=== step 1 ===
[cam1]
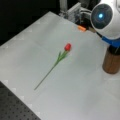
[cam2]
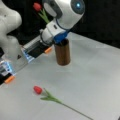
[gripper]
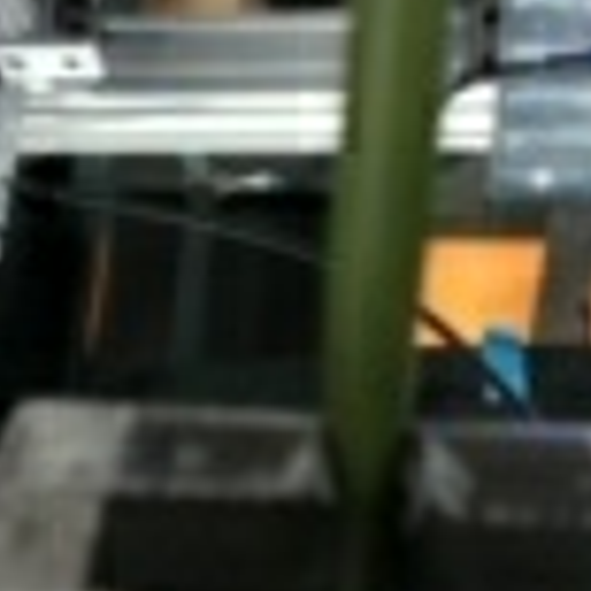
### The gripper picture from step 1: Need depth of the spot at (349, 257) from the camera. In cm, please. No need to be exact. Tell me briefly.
It's roughly 7cm from the lens.

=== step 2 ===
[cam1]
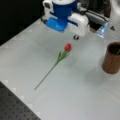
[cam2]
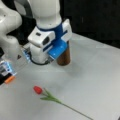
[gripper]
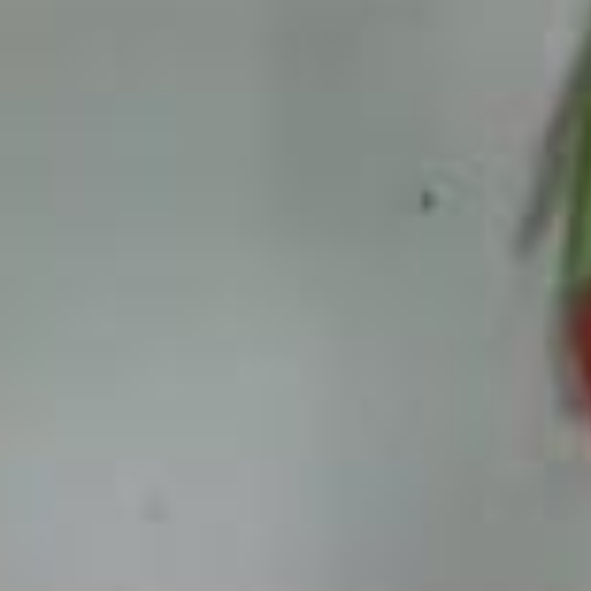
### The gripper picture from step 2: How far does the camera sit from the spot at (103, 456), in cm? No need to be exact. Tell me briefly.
Roughly 33cm.

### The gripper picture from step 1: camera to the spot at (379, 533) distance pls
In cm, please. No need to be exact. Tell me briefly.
Roughly 8cm from the viewpoint.

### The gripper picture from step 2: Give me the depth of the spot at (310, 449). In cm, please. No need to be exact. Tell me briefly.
That's 33cm.

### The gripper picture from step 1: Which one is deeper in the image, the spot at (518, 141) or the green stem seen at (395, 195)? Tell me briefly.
Probably the spot at (518, 141).

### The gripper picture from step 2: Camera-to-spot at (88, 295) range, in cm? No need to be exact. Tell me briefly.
The camera is 31cm from the spot at (88, 295).

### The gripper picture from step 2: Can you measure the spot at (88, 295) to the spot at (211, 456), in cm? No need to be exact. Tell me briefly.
I'd say 6cm.

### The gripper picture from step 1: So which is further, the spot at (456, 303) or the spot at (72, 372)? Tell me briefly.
That would be the spot at (456, 303).

